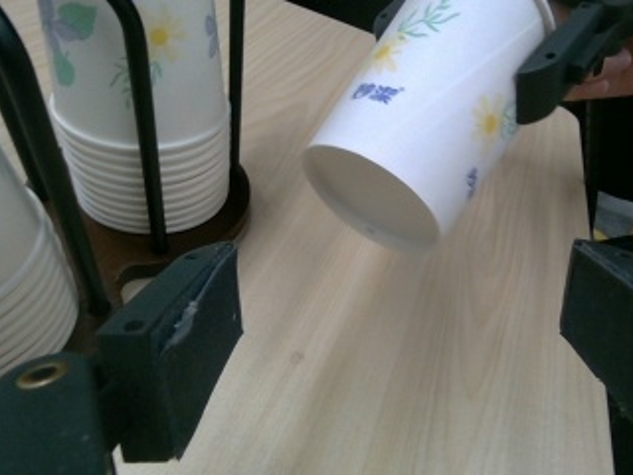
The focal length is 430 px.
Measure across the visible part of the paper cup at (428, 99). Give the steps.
Physical span ≈ 5.5 cm
Opposite edges: (368, 59), (503, 150)
Span in the image = √((503 − 368)² + (150 − 59)²) = 163 px
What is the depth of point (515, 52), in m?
0.141
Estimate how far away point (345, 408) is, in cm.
18.3
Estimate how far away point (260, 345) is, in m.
0.193
